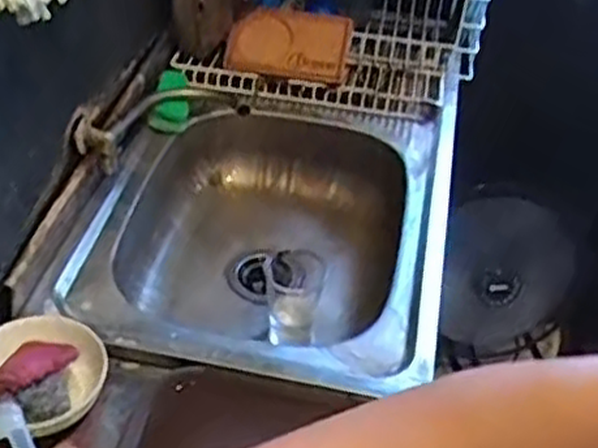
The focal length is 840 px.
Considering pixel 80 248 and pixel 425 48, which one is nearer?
pixel 80 248

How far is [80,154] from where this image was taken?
1.083 metres

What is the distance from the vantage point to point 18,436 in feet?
2.170

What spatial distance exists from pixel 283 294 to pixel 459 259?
65.3 centimetres

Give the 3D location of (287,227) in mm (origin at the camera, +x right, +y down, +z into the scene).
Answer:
(-18, 5, 1306)

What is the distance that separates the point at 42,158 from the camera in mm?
995

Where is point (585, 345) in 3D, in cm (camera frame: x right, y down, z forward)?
(66.6, 28.3, 197.4)

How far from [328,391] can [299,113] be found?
0.543 m

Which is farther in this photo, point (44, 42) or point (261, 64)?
point (261, 64)

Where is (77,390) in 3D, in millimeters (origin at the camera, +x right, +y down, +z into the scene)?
(-242, 181, 914)

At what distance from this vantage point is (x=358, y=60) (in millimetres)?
1397

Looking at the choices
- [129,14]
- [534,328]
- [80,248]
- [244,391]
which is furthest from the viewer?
[534,328]

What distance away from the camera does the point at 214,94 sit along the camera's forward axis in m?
1.285

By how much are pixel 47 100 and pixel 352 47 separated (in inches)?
23.64

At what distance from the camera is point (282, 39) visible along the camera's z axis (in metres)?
1.374

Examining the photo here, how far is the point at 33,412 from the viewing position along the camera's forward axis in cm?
85.2

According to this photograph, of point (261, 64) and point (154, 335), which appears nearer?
point (154, 335)

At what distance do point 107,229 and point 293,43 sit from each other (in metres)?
0.487

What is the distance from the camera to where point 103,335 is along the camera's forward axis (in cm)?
95.8

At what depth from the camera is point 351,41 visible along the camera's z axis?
1.440m

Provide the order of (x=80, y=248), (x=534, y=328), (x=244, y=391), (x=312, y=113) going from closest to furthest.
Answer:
(x=244, y=391) → (x=80, y=248) → (x=312, y=113) → (x=534, y=328)

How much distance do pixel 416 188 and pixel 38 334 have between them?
0.570m

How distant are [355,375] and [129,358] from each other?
255 mm
